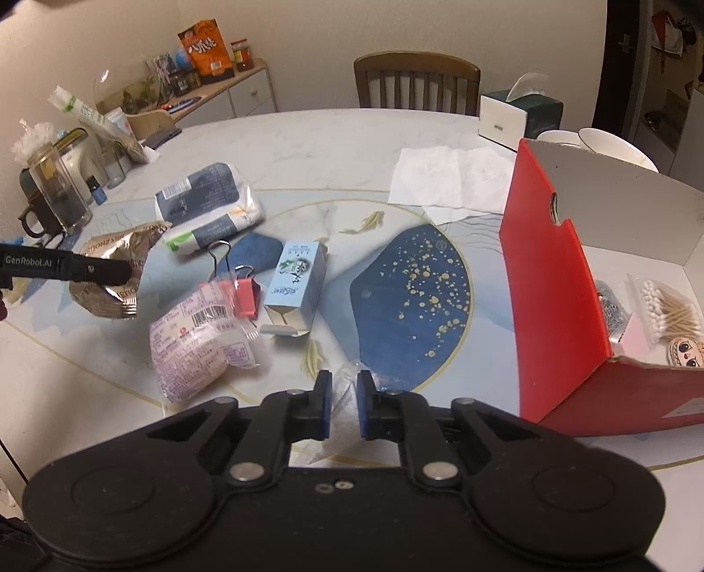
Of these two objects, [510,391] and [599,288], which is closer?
[510,391]

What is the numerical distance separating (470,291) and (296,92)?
4.036 ft

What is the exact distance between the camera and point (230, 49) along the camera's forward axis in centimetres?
93.3

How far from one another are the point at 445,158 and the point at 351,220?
176 mm

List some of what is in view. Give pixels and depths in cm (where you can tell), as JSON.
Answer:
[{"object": "thin clear plastic bag", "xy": [348, 379]}, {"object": "red box", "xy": [559, 308], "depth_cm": 15.5}]

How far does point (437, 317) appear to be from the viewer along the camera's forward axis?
0.25 m

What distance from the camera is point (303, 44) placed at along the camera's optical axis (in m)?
0.94

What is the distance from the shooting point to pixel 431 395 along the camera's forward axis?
0.21 meters

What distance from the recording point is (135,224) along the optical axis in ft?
1.34

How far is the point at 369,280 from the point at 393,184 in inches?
6.13

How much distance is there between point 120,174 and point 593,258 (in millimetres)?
807

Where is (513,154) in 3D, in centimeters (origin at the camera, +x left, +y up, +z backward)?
(-25.1, 21.8, -40.8)

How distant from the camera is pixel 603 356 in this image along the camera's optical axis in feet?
0.33

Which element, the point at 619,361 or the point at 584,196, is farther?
the point at 584,196

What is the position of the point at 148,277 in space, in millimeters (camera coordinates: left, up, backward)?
(223, 26, -325)

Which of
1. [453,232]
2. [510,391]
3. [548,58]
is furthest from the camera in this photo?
[548,58]

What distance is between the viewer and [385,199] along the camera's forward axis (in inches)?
14.07

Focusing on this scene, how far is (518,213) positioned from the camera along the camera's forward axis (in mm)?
240
